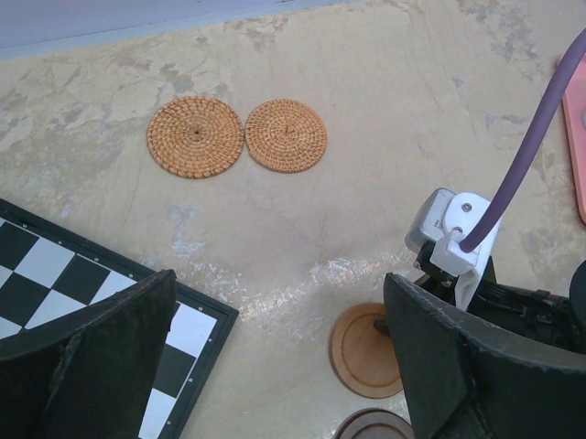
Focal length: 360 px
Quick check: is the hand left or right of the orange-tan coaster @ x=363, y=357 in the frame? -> left
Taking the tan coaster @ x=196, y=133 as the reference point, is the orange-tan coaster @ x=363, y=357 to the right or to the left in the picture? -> right
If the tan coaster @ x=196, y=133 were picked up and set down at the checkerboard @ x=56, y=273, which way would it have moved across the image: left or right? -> left
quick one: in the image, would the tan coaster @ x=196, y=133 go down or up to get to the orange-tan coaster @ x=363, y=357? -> down
